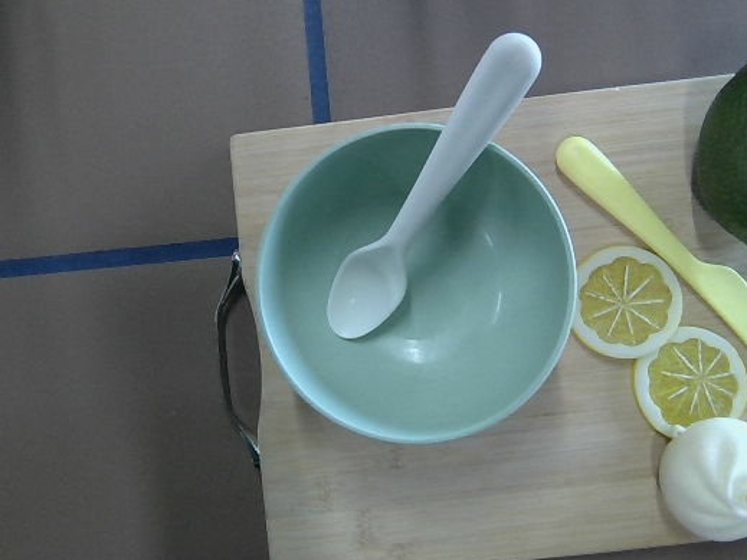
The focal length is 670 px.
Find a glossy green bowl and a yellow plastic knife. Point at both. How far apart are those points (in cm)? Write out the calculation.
Glossy green bowl: pixel (472, 341), depth ≈ 32.0 cm
Yellow plastic knife: pixel (585, 164), depth ≈ 35.1 cm
Difference in the image plane ≈ 11.0 cm
Depth difference = 35.1 − 32.0 = 3.1 cm
Distance = √(difference in the image plane² + depth difference²) = √(11.0² + 3.1²) = 11.4 cm
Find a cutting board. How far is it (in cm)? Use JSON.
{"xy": [556, 481], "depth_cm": 34.4}
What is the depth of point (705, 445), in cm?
31.8
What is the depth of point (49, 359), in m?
0.37
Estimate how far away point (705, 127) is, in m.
0.33
